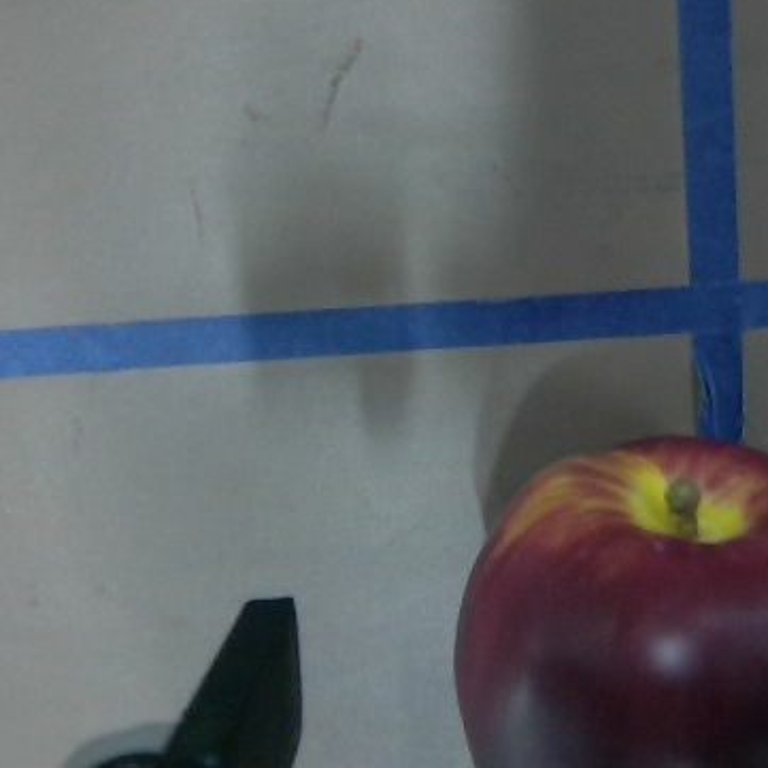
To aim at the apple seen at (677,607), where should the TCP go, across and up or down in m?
Right 0.012 meters, up 0.005 meters

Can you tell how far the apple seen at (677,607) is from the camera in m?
0.151 meters

